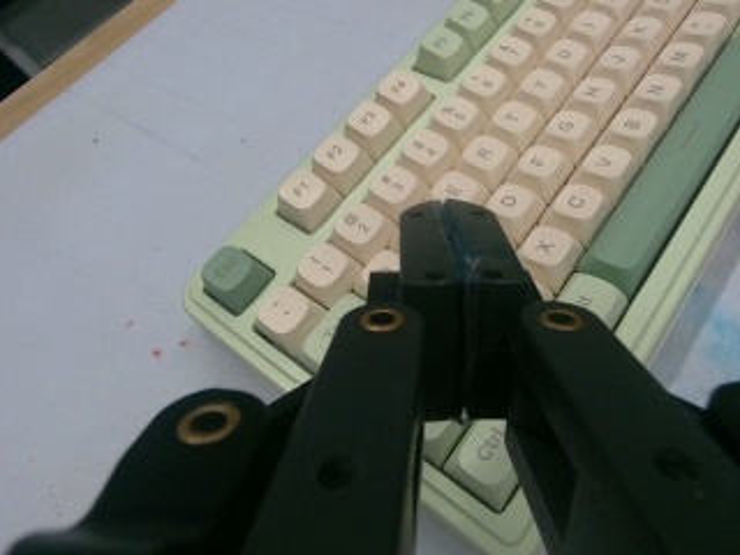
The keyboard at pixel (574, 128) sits 7 in from the camera.
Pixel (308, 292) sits 7 in from the camera.
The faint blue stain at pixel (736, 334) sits 6 in from the camera.
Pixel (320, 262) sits 6 in from the camera.
